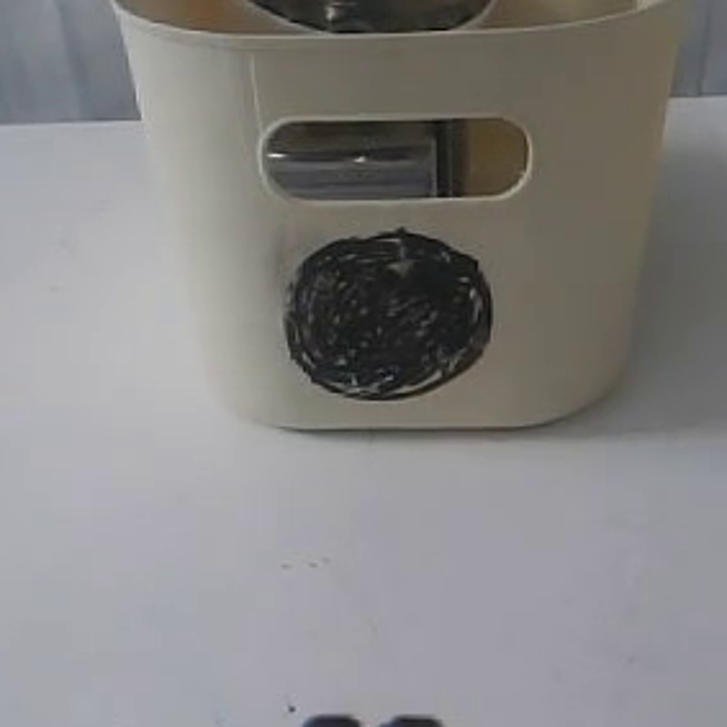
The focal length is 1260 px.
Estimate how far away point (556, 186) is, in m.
0.377
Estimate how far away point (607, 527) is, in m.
0.397
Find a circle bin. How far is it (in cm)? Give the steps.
Location: (453, 291)
Opposite edges: (157, 170), (656, 170)
Size in pixels = 656 − 157 = 499 px
Real size ≈ 15.5 cm
Distance = focal length × real size / size in pixels = 1260 × 15.5 / 499 = 39.1 cm
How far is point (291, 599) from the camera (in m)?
0.374
